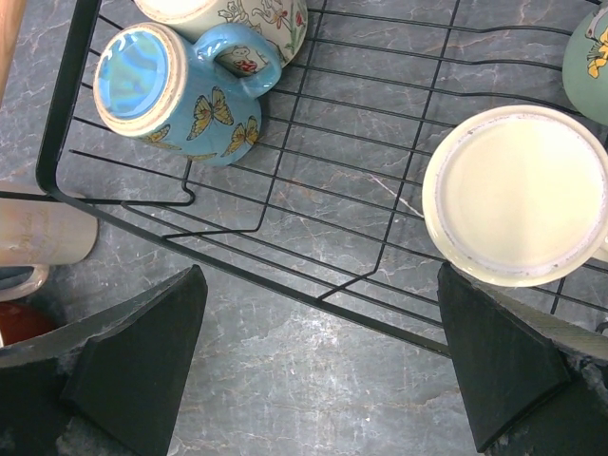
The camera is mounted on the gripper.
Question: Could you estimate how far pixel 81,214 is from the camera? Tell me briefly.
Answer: About 18.4 inches from the camera.

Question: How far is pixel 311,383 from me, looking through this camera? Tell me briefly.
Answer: It's about 14.8 inches away.

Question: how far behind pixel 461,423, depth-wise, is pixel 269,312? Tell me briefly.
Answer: 2.9 inches.

